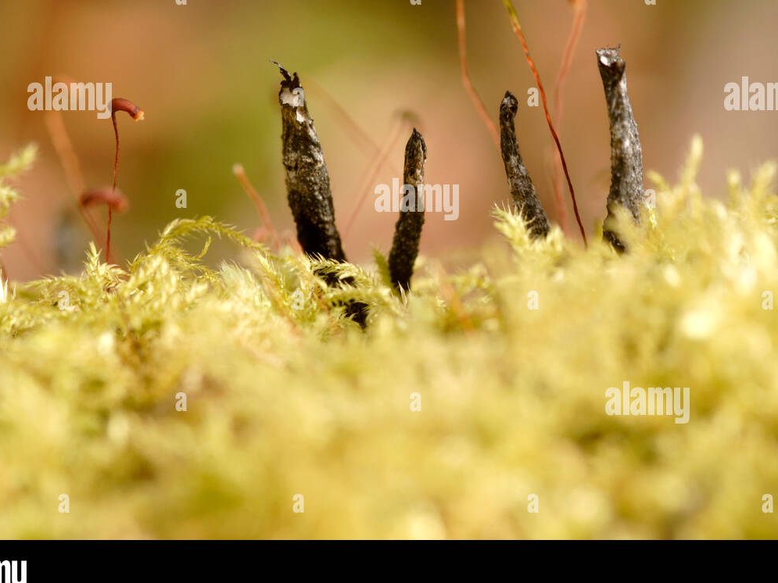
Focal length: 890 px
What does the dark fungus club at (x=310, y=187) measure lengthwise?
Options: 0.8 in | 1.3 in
0.8 in
